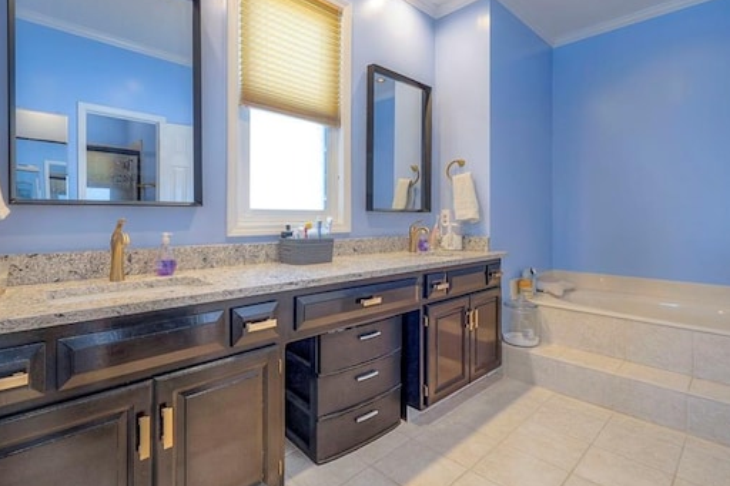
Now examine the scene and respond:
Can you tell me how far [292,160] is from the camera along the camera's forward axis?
2.04 meters

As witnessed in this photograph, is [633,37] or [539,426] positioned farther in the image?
[633,37]

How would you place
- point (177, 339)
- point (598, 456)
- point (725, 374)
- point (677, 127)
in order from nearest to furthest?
point (177, 339)
point (598, 456)
point (725, 374)
point (677, 127)

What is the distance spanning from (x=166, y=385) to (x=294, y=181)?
1.28 m

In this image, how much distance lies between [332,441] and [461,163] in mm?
1988

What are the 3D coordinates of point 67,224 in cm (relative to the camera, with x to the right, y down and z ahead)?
(-109, -7, 126)

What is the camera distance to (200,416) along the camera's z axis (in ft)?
3.68

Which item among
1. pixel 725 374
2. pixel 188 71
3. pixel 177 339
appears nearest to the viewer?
pixel 177 339

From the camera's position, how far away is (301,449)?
172cm

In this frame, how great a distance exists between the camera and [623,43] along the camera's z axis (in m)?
3.12

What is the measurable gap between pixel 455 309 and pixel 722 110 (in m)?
2.53

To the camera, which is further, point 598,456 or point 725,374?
point 725,374

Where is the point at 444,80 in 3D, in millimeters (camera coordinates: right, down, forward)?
(593, -1251, 2811)

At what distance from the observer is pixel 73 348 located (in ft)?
2.86

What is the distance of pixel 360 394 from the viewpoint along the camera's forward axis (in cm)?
173

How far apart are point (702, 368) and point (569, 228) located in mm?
1430

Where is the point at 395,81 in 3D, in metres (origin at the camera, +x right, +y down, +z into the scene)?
(0.20, -1.12, 2.51)

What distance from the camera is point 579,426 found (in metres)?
2.14

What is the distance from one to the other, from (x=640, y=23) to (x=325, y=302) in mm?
3460

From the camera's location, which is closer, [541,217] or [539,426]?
[539,426]

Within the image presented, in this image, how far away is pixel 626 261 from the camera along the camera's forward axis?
127 inches

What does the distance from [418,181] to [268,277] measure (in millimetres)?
1630

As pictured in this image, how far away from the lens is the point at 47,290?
1118 millimetres
